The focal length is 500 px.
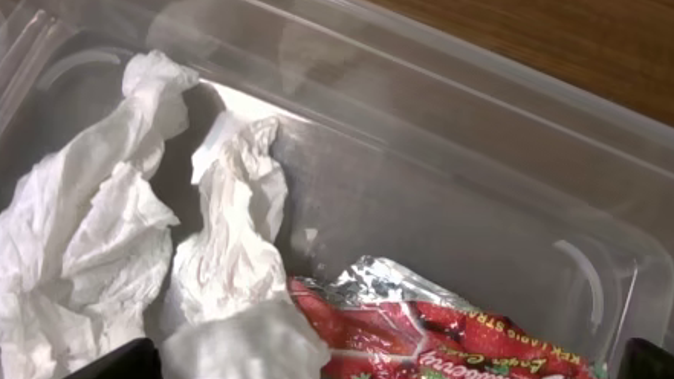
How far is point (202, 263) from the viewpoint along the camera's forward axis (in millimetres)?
203

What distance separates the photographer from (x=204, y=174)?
217 mm

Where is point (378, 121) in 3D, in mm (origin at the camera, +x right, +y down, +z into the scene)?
(19, -30, 219)

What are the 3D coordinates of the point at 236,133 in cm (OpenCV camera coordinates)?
(-4.3, -2.4, 22.4)

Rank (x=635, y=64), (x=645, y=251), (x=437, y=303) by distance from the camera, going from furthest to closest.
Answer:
(x=635, y=64) → (x=645, y=251) → (x=437, y=303)

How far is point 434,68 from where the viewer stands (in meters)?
0.14

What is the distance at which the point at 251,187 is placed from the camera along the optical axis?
21.1 centimetres

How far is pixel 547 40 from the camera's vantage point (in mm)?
229

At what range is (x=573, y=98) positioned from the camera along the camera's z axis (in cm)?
12.5

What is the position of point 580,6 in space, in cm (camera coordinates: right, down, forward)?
(11.9, -9.0, 23.0)

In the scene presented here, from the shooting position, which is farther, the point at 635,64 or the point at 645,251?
the point at 635,64

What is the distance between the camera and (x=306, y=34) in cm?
16.2

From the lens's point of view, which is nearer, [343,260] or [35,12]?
[343,260]

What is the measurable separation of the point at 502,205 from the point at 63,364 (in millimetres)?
188

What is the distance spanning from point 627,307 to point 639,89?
0.10 m

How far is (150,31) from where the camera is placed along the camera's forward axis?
0.760 ft

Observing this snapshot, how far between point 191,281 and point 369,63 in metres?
0.11

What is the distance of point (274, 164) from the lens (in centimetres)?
21.9

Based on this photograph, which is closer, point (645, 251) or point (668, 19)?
point (645, 251)

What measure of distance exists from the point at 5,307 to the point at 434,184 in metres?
0.17

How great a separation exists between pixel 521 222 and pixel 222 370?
0.14 m

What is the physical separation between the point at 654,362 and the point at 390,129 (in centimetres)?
15.5

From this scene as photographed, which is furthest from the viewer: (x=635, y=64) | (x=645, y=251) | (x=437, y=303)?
(x=635, y=64)
